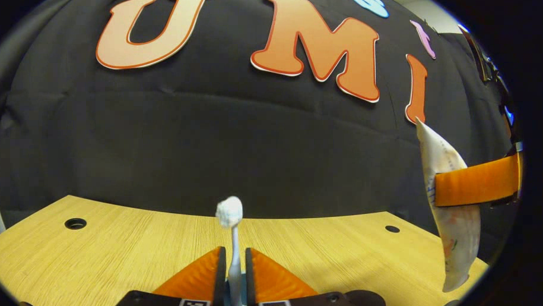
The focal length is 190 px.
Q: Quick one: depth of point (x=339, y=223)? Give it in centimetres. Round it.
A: 54
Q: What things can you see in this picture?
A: A wooden table, a black cloth backdrop with colourful cut-out letters, orange gripper fingers, a thin white stick-like object with a bulky tip, and a whitish, pointed object held at the right.
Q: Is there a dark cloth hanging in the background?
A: Yes, a black one.
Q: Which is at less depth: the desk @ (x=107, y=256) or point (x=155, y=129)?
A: desk @ (x=107, y=256)
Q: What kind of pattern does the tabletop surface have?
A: A light wood grain.
